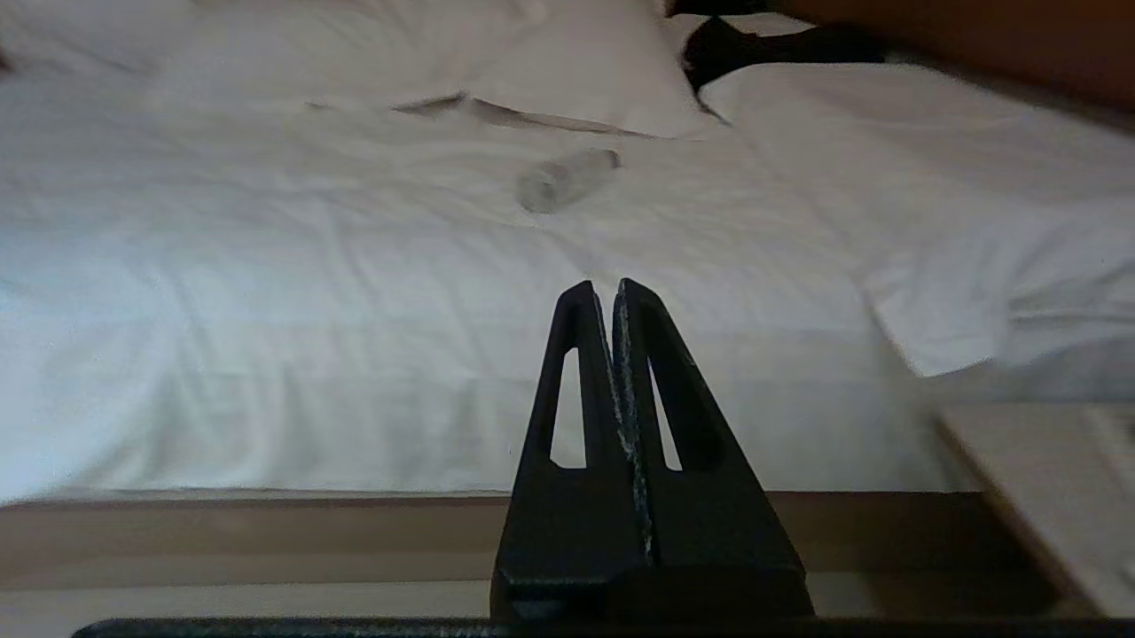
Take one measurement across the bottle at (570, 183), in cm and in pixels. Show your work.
True span: about 5.7 cm
Edges: (559, 159), (578, 198)
Span in the image = sqrt((578 - 559)^2 + (198 - 159)^2) = 43 px
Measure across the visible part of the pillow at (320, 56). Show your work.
True span: about 59.8 cm
Edges: (174, 56), (497, 56)
Span in the image = 497 - 174 = 323 px
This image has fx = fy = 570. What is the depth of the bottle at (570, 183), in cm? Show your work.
Depth = focal length * true span / span in the image = 570 * 5.7 / 43 = 75.6 cm
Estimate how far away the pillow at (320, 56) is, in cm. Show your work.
Depth = focal length * true span / span in the image = 570 * 59.8 / 323 = 105.5 cm
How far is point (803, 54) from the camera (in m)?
1.267
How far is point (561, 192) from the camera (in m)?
0.730
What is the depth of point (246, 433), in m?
0.615
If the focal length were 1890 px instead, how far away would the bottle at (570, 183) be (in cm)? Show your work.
Depth = focal length * true span / span in the image = 1890 * 5.7 / 43 = 250.5 cm
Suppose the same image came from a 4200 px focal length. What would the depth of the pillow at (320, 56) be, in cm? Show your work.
Depth = focal length * true span / span in the image = 4200 * 59.8 / 323 = 777.6 cm
